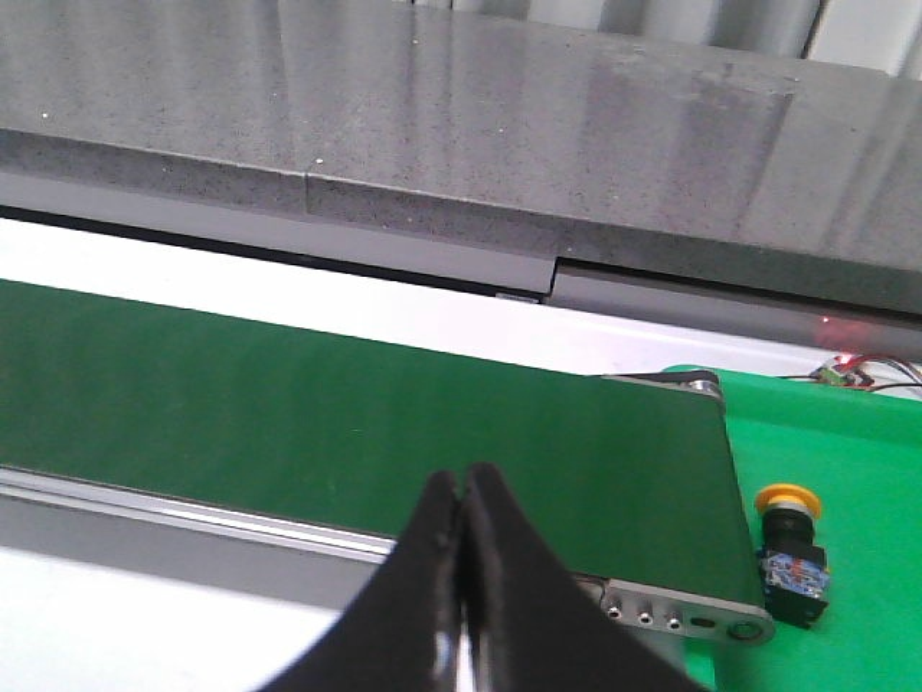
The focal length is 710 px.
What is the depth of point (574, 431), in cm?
41.6
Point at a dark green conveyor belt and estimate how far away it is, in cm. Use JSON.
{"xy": [359, 418], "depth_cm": 40.9}
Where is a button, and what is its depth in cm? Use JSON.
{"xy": [790, 541], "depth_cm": 41.4}
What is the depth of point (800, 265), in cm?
57.4
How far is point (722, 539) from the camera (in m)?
0.365
